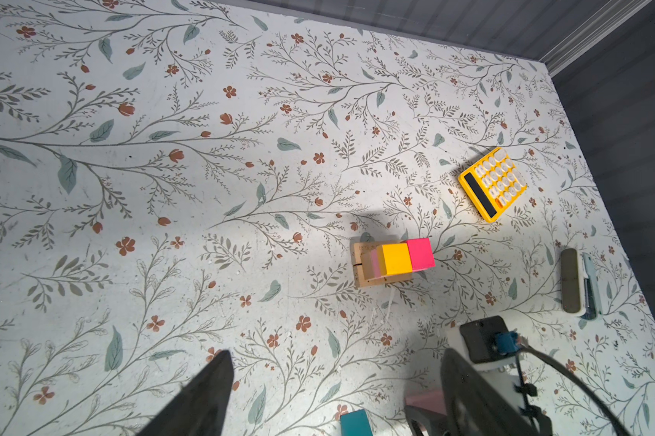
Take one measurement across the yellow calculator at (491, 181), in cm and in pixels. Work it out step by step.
True size ≈ 8.6 cm
Endpoints: (477, 161), (509, 205)
Size in the image = √((509 − 477)² + (205 − 161)²) = 54 px
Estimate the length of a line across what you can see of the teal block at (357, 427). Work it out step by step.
True size ≈ 3.0 cm
Endpoints: (341, 429), (370, 427)
Size in the image = √((370 − 341)² + (429 − 427)²) = 29 px
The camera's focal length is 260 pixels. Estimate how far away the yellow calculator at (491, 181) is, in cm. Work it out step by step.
Depth = focal length × true size / size in the image = 260 × 8.6 / 54 = 41.4 cm
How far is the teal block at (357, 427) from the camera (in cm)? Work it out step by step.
Depth = focal length × true size / size in the image = 260 × 3.0 / 29 = 26.9 cm
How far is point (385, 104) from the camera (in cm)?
42.2
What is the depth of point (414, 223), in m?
0.375
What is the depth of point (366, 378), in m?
0.295
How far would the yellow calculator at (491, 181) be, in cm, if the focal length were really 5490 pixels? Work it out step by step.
Depth = focal length × true size / size in the image = 5490 × 8.6 / 54 = 874.3 cm
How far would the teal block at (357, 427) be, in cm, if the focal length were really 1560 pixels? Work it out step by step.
Depth = focal length × true size / size in the image = 1560 × 3.0 / 29 = 161.4 cm
